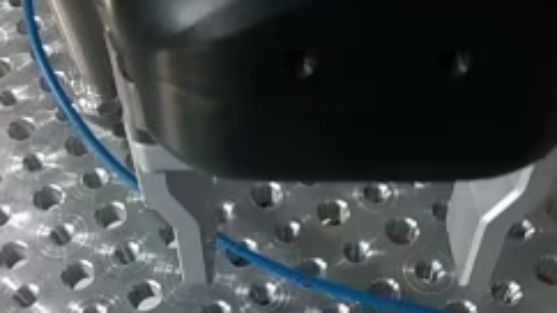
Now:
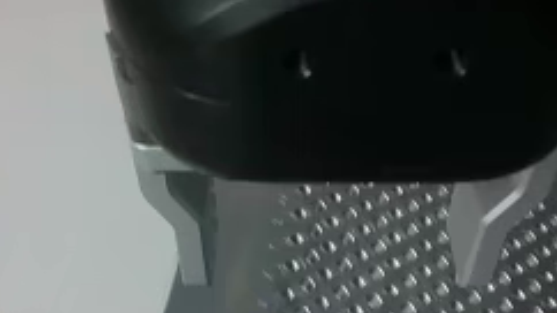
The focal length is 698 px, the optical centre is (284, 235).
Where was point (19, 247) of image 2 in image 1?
out of view
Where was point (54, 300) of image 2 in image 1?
out of view
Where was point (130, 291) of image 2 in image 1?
out of view
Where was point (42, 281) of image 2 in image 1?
out of view
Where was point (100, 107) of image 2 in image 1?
out of view
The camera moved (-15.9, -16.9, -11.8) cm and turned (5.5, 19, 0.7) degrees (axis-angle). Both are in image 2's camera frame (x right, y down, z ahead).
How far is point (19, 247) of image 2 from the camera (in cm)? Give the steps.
In image 1: out of view, so can't triangulate
Estimated depth ≈ 37.8 cm
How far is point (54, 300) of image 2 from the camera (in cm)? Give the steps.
In image 1: out of view, so can't triangulate
Estimated depth ≈ 36.2 cm
